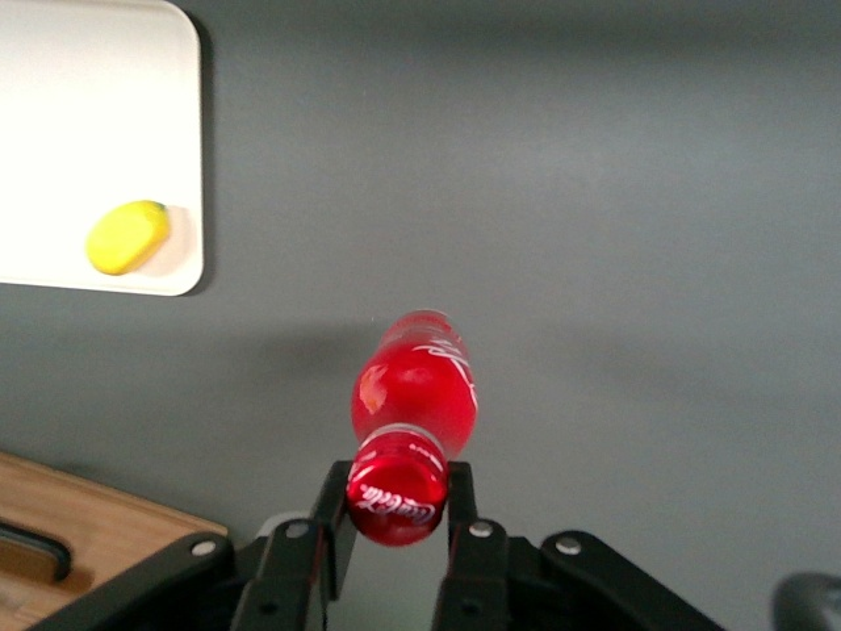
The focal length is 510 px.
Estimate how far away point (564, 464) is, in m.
0.55
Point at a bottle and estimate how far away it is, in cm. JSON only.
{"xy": [413, 404], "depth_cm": 18.4}
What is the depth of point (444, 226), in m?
0.49
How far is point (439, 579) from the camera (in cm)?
58.0
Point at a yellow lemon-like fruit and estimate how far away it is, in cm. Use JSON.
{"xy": [133, 230], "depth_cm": 45.4}
